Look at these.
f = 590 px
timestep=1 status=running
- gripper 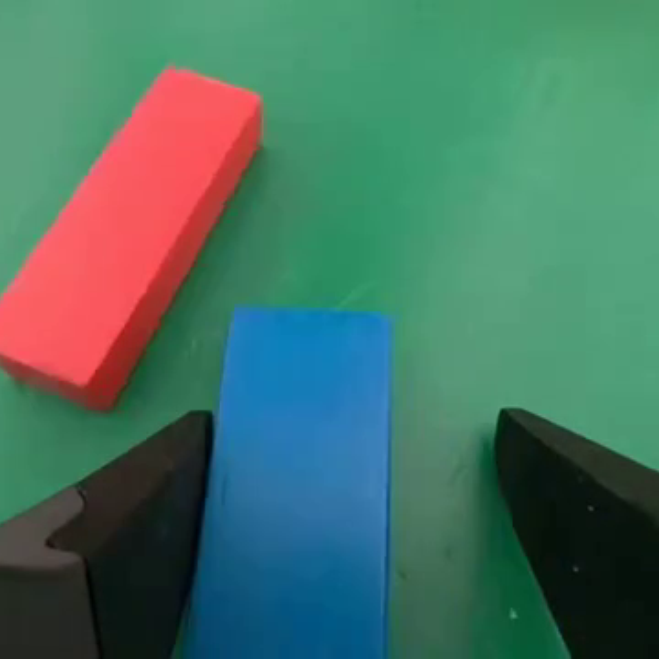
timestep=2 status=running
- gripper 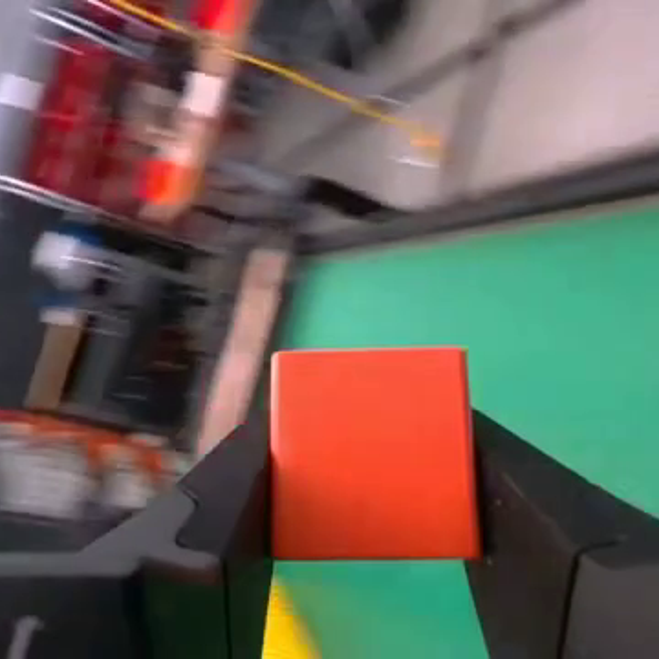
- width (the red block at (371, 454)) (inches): 1.1
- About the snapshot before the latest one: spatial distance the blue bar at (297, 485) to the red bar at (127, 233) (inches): 2.1
